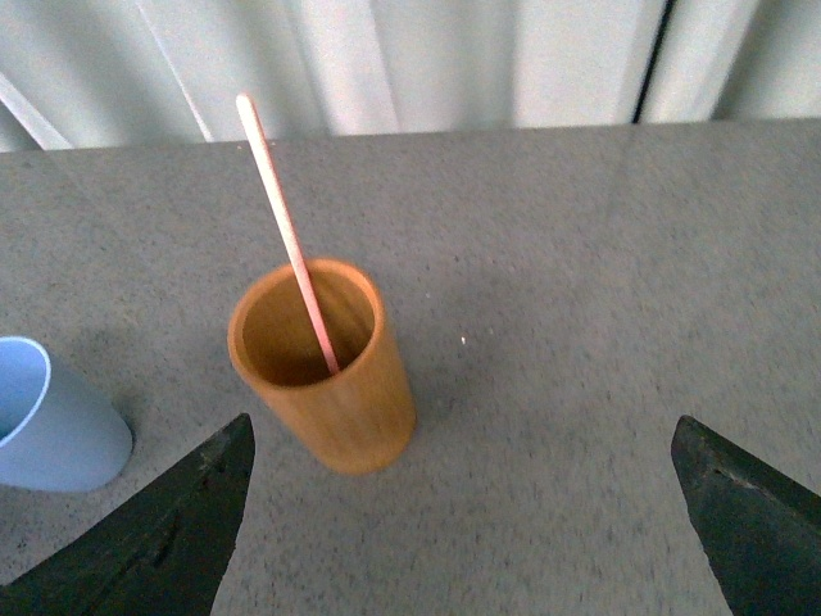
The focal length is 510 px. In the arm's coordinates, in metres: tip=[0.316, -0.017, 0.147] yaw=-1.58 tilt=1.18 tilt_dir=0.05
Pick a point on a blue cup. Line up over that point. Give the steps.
Blue cup: at (64, 436)
Where the gripper would land: (477, 606)
Error right in the image ≈ -0.234 m
Error up in the image ≈ 0.078 m
Image right, in the arm's axes = (cos(yaw), sin(yaw)) = (cos(-1.58), sin(-1.58)) = (-0.009, -1.000)
Image up, in the arm's axes = (-sin(yaw), cos(yaw)) = (1.000, -0.009)
Move = error right × image right + error up × image up = -0.234 × (-0.009, -1.000) + 0.078 × (1.000, -0.009) = (0.080, 0.233) m
Goal = tip + move = (0.316, -0.017) + (0.080, 0.233) = (0.396, 0.216) m
Length of the move = √(0.080² + 0.233²) = 0.246 m
Lined up before the move (within 0.02 m)? 0.246 ≥ 0.02, so no
